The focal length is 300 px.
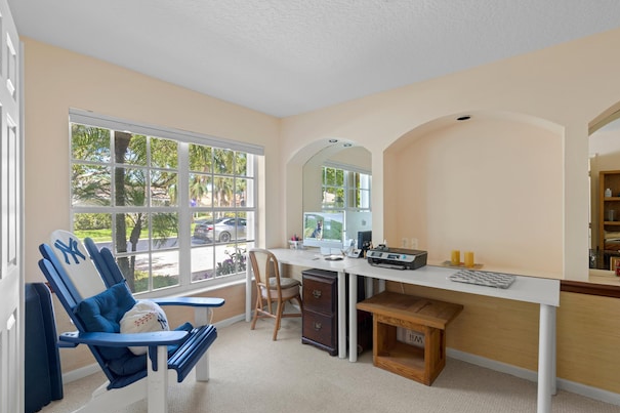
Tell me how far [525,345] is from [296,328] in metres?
2.06

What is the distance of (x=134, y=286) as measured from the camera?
9.36 ft

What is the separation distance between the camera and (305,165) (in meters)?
4.22

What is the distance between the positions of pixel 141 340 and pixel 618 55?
133 inches

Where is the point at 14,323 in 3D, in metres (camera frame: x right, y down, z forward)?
(-1.33, 0.52, 1.39)

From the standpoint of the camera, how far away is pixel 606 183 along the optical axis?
9.07 feet

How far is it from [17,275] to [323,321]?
2115 millimetres

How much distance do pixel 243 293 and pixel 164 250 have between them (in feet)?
3.41

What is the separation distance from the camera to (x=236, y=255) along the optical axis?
3687 mm

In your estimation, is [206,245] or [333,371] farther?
[206,245]

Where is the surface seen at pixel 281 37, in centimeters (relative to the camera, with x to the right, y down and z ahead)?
(-20, -118, 208)

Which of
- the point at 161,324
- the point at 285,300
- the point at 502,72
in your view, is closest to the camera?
the point at 161,324

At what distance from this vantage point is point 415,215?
3.15 m

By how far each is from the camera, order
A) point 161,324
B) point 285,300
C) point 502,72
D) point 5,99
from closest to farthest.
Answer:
point 5,99, point 161,324, point 502,72, point 285,300

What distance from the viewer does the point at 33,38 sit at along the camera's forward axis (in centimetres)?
215

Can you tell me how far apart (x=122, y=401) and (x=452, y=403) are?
2052mm

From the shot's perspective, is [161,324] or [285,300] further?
[285,300]

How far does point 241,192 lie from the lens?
375cm

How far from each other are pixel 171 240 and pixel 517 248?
323 centimetres

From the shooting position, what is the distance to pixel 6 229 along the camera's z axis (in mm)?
1249

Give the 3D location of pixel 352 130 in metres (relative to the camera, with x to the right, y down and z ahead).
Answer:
(0.46, -0.83, 3.29)

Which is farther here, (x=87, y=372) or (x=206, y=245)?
(x=206, y=245)

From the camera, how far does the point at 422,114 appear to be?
277cm
